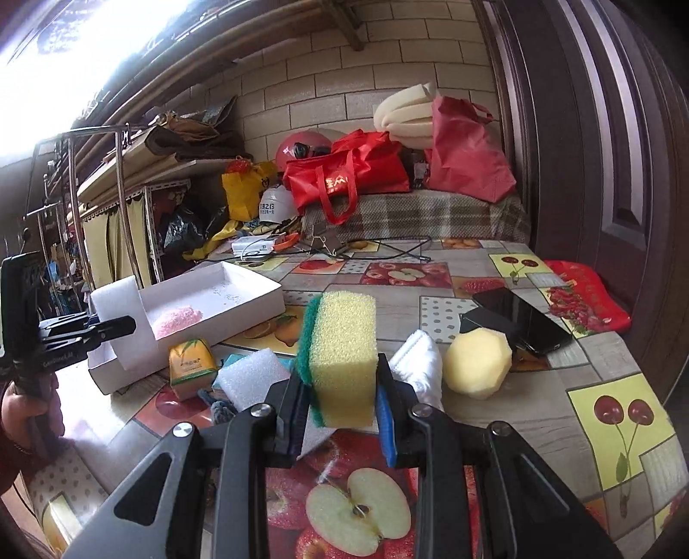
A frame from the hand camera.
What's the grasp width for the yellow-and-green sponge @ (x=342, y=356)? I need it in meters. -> Maybe 0.029 meters.
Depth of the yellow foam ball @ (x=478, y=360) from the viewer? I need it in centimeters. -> Around 20.2 centimeters.
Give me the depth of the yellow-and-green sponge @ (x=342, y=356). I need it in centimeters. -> Roughly 9.0 centimeters.
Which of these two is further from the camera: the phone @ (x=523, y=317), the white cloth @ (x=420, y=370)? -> The phone is the farther one.
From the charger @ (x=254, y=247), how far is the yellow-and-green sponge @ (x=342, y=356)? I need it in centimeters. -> I get 68.3 centimeters.
